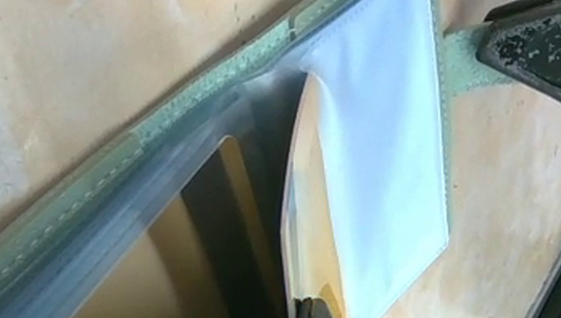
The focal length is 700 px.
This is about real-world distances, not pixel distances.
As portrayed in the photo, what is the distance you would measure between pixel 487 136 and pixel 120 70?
18.7 cm

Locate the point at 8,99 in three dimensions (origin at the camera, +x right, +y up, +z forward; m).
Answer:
(-0.039, 0.008, 0.101)

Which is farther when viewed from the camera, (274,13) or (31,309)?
(274,13)

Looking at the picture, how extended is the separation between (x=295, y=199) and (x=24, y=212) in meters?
0.055

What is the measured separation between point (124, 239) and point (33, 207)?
0.59 inches

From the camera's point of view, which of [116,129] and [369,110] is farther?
[369,110]

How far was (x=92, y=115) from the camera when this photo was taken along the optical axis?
0.114m

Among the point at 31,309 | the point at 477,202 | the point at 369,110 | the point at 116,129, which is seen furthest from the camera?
the point at 477,202

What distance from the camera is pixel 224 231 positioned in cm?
13.6

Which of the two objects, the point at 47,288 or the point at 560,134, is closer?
the point at 47,288

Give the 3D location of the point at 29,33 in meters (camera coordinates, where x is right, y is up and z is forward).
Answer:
(-0.036, 0.018, 0.103)

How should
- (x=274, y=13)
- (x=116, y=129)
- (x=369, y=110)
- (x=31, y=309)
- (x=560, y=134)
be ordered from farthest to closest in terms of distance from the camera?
(x=560, y=134) > (x=369, y=110) > (x=274, y=13) > (x=116, y=129) > (x=31, y=309)

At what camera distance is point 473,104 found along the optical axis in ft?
0.824

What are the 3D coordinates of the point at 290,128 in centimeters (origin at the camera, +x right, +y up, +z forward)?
(0.2, 0.6, 14.8)

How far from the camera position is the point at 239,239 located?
0.140m

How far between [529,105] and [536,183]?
0.050 metres

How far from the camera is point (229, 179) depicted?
0.135m

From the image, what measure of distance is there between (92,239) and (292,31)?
65 millimetres

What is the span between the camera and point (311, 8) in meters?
0.154

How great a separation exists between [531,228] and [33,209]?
0.293 meters

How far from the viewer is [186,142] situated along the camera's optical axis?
0.407ft

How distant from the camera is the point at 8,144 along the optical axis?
0.337 feet

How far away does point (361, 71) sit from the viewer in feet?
0.543
